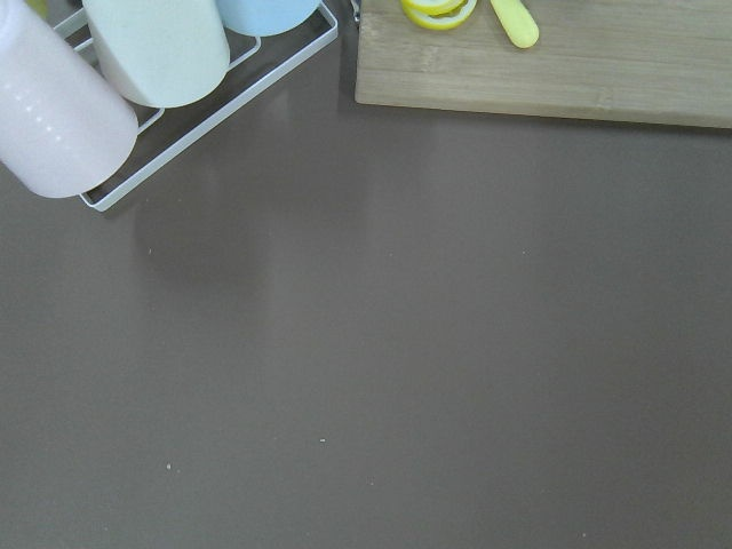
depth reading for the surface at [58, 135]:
27.3 centimeters.
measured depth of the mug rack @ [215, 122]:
39.7 centimeters.
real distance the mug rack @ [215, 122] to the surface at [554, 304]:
28.5 centimeters.
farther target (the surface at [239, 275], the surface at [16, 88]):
The surface at [239, 275].
